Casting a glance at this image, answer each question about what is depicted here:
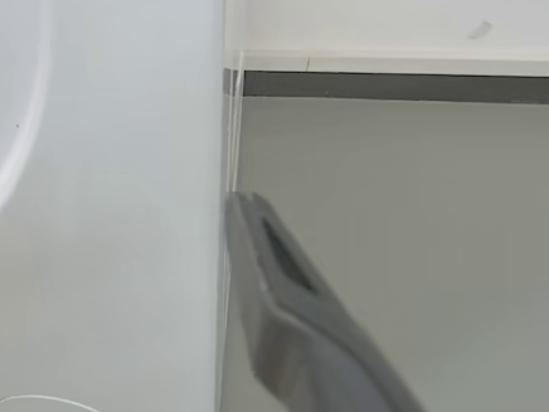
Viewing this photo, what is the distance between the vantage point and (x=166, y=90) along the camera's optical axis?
0.791ft

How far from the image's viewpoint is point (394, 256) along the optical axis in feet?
2.413

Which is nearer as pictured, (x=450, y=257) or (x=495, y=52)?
(x=450, y=257)

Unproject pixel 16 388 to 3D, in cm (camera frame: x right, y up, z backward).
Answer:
(-17.8, -13.1, -41.3)

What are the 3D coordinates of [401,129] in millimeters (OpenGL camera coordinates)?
(161, 105, -899)

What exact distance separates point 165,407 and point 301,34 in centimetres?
59.6

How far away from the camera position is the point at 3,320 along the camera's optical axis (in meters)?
0.354

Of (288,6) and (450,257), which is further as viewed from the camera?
(288,6)

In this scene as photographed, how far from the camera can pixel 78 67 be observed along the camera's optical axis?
232 millimetres

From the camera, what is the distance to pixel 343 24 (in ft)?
2.844

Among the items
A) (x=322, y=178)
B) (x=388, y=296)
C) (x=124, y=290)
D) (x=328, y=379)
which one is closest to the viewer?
(x=328, y=379)

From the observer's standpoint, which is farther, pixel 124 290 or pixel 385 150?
pixel 385 150

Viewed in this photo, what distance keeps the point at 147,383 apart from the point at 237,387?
0.690ft

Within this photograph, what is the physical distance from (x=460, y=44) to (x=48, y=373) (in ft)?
2.293

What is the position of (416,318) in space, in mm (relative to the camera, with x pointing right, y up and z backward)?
(133, -109, -678)

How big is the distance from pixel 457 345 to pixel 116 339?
15.56 inches

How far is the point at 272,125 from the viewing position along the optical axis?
0.892m

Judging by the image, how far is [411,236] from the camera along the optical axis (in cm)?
76.0

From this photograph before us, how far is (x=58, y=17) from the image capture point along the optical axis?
21.6 centimetres

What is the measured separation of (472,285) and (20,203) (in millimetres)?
539

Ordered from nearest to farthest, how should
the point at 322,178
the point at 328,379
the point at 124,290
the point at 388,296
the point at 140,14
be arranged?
the point at 328,379 < the point at 140,14 < the point at 124,290 < the point at 388,296 < the point at 322,178

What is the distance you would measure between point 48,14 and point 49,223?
0.115m

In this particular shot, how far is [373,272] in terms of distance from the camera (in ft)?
2.352
